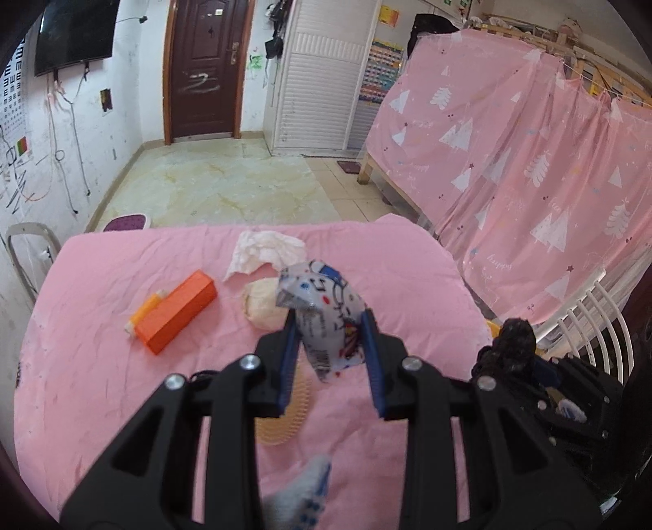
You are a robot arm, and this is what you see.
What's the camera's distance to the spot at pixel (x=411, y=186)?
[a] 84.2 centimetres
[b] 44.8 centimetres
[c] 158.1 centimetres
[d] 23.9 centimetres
[c] 158.1 centimetres

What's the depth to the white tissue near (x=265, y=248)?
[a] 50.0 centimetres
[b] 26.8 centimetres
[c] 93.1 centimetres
[b] 26.8 centimetres

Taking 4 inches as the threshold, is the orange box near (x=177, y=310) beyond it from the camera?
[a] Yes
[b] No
[a] Yes

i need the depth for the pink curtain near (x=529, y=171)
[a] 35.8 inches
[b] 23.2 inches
[a] 35.8 inches

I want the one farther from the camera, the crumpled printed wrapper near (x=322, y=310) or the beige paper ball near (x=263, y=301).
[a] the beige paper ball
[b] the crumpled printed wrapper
[a] the beige paper ball

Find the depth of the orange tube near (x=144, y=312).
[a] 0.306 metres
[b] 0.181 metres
[b] 0.181 metres

